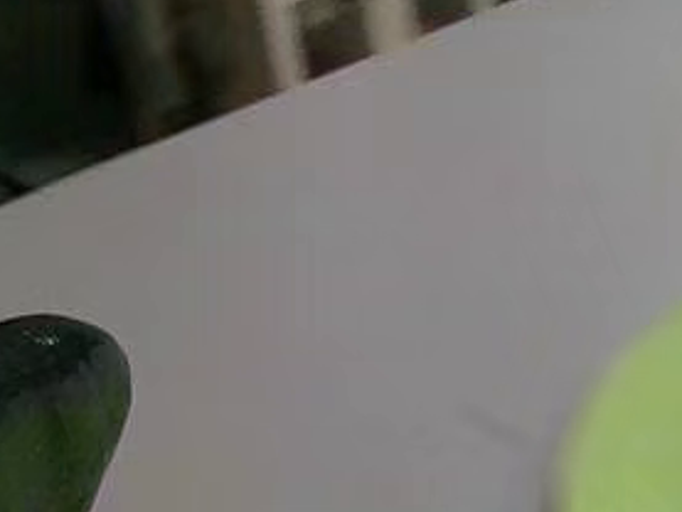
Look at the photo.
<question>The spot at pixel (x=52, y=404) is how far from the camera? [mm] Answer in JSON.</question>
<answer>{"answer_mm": 86}</answer>
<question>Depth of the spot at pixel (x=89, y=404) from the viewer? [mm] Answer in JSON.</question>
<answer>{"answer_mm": 95}</answer>
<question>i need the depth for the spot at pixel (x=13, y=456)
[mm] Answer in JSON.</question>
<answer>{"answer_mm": 77}</answer>
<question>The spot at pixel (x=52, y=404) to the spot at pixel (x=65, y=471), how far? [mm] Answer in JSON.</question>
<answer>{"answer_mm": 7}</answer>
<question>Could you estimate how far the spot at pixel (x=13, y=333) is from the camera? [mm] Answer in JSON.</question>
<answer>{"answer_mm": 88}</answer>
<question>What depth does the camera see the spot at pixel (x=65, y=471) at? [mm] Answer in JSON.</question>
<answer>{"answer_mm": 89}</answer>
